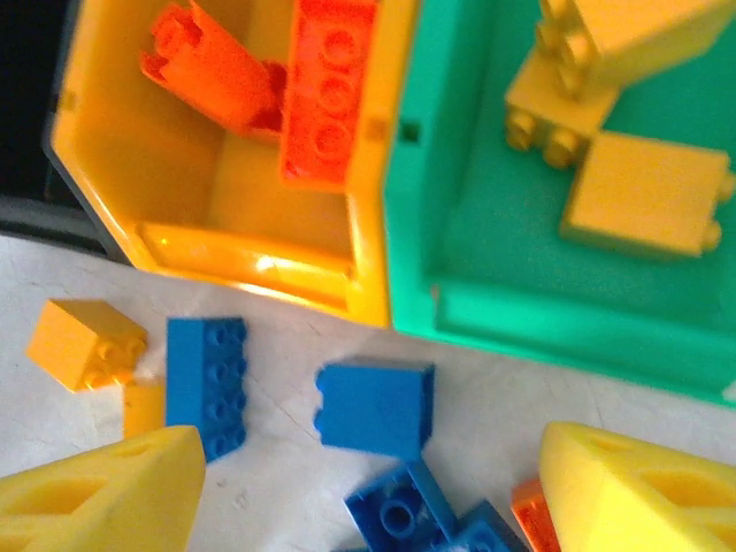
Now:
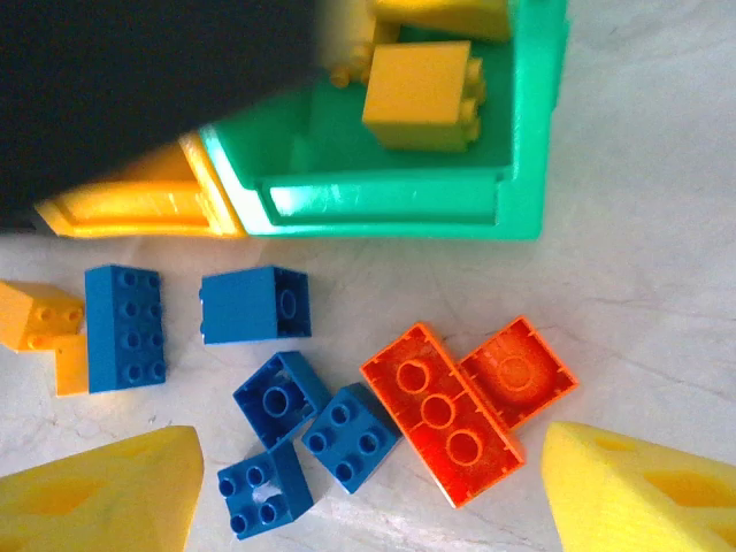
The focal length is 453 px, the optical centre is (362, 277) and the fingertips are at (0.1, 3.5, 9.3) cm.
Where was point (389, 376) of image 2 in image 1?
[543, 521]
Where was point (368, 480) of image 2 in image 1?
out of view
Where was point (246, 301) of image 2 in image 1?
[383, 407]
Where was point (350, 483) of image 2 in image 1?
out of view
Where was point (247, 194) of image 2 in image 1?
[419, 298]
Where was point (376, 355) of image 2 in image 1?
[533, 496]
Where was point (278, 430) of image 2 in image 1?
[394, 546]
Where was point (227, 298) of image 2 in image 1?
[359, 398]
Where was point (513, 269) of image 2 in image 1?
[698, 417]
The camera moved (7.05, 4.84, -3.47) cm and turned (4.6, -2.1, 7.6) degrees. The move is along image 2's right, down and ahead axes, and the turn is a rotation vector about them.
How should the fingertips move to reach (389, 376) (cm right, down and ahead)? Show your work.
Same point in image 1: (543, 521)
Lens distortion: small
With the camera's turn undone = (543, 521) rotated by (-4.6, 2.1, -7.6) degrees = (607, 545)
Parallax in x = 607 − 389 = 218 px
Pixels from centre = 607 − 362 = 245 px
Depth = (focal length × move right − pixels from centre × move ahead) / parallax = (453 × 7.05 − 245 × (-3.47)) / 218 = (3193.65 − (-850.15)) / 218 = 4043.8 / 218 = 18.5 cm
Right of the camera = (x − centre x) × depth / focal length = (389 − 362) × 18.5 / 453 = 1.1 cm
Down from the camera = (y − centre y) × depth / focal length = (376 − 277) × 18.5 / 453 = 4.0 cm
From the fingertips = (right, down, depth) − fingertips = (1.1, 4.0, 18.5) − (0.1, 3.5, 9.3) = (1.0, 0.5, 9.2) cm
Between the fingers? no
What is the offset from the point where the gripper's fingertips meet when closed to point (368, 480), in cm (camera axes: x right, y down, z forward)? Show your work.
Same point in image 1: out of view, so can't triangulate
Depth by eye ≈ 20.1 cm
Right of the camera = (x − centre x) × depth / focal length = (368 − 362) × 20.1 / 453 = 0.3 cm
Down from the camera = (y − centre y) × depth / focal length = (480 − 277) × 20.1 / 453 = 9.0 cm
From the fingertips = (right, down, depth) − fingertips = (0.3, 9.0, 20.1) − (0.1, 3.5, 9.3) = (0.2, 5.5, 10.8) cm
Between the fingers? no
